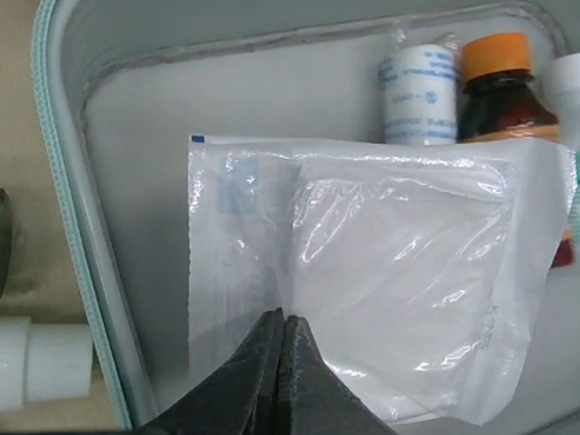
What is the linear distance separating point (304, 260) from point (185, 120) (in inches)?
3.84

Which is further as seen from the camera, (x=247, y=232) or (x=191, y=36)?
(x=191, y=36)

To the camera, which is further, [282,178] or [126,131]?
[126,131]

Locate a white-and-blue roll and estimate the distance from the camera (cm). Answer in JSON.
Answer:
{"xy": [419, 95], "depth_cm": 21.2}

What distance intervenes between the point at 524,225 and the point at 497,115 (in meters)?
0.080

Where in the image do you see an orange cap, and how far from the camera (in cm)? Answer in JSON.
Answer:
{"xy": [496, 54], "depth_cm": 22.1}

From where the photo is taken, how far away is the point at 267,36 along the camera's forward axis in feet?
0.722

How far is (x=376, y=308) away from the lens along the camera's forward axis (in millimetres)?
148

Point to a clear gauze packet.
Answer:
(388, 261)

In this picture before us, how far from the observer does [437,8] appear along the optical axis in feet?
0.798

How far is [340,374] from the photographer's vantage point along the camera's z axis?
148 millimetres

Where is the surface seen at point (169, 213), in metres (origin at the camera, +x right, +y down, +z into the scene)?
(-0.046, -0.001, 0.208)

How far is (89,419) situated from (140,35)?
13.8cm

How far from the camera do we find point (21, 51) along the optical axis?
0.660 feet

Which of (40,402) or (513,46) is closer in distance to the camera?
(40,402)

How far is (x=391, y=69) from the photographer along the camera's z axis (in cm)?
22.0

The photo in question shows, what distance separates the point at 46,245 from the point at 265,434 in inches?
5.94

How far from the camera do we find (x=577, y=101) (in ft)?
0.771

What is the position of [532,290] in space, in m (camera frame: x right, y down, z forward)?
(0.073, 0.022, 0.157)

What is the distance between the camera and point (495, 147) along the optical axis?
0.481 ft
